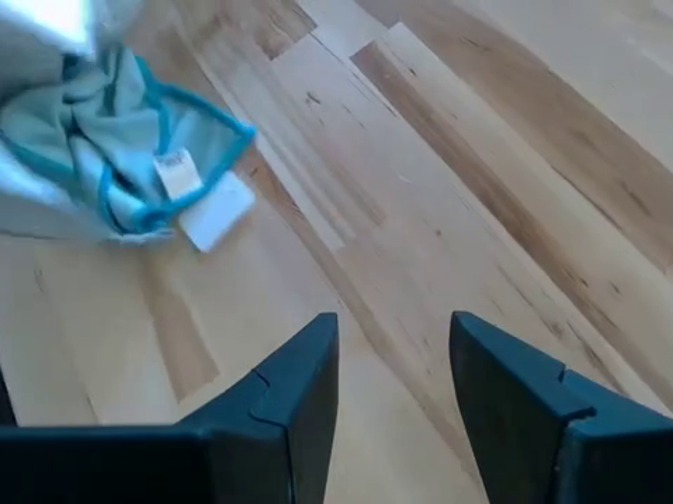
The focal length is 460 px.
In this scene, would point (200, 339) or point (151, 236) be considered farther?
point (151, 236)

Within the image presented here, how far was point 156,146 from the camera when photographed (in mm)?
320

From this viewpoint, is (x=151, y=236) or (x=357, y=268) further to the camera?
(x=151, y=236)

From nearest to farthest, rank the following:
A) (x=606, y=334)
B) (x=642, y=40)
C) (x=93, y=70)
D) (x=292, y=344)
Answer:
(x=292, y=344) → (x=606, y=334) → (x=642, y=40) → (x=93, y=70)

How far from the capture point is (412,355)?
244 mm

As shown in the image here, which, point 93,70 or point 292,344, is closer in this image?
point 292,344

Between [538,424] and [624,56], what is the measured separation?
0.28 metres

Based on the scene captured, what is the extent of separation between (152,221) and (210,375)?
0.357ft

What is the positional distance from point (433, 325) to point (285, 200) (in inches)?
4.83

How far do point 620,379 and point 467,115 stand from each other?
171mm

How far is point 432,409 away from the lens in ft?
0.76

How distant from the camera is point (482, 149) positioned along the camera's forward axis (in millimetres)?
269

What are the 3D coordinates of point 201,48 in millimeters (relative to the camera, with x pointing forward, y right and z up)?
(358, -104, 158)

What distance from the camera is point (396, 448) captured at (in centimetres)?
23.1

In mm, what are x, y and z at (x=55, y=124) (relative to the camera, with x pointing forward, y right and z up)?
(308, -186, 85)

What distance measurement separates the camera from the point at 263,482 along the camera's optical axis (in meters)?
0.05

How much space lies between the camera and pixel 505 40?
0.29 meters

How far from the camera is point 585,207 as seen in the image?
0.795 feet

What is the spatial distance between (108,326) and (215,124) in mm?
155

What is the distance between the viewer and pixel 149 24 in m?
0.38

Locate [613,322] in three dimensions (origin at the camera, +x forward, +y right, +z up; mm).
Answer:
(221, 140, -35)

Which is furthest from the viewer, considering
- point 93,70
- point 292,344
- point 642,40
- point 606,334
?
point 93,70

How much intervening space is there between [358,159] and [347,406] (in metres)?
0.15
